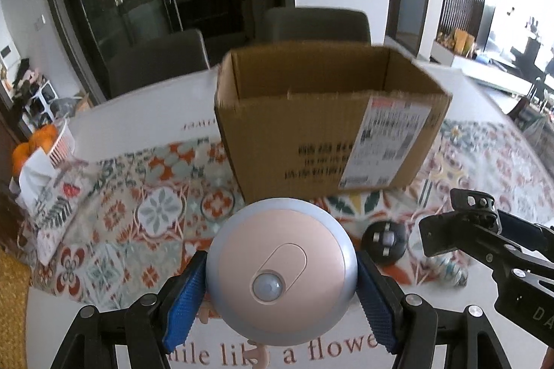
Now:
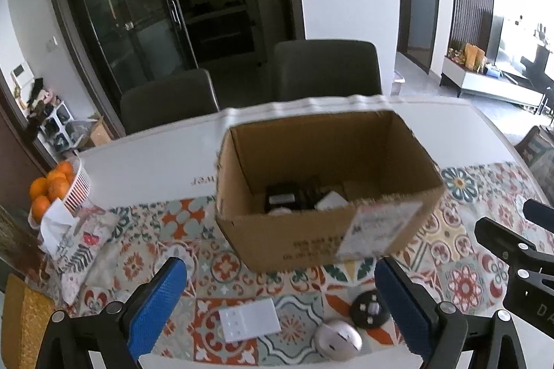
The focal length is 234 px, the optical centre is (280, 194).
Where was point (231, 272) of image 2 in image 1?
[224, 209]
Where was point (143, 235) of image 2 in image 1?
[127, 182]
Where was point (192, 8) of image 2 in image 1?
out of view
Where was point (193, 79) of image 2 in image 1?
[184, 38]
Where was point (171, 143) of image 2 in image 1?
[160, 98]
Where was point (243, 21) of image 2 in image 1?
[232, 1]
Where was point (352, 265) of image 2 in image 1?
[358, 198]
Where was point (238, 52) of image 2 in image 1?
[225, 32]
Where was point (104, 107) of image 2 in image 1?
[89, 84]
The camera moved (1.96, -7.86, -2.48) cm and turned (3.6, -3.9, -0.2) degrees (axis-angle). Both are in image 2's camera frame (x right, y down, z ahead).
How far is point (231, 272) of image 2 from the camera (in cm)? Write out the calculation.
Same point in image 1: (224, 209)
Lens distortion: too large to triangulate
Depth ≈ 33.0 cm
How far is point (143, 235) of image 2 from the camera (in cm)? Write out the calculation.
Same point in image 1: (127, 182)
Lens distortion: too large to triangulate
Depth ≈ 38.9 cm
